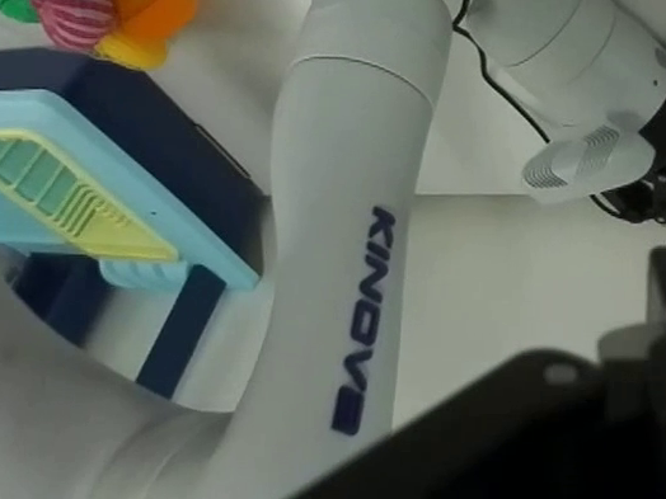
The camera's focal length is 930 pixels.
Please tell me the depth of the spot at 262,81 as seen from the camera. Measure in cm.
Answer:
78.1
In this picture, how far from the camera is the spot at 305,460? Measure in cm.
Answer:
34.7
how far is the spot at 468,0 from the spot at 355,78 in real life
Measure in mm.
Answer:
118
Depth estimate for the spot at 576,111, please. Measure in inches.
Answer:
20.6
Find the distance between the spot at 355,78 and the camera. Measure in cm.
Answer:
41.7
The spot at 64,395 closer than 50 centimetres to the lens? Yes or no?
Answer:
yes
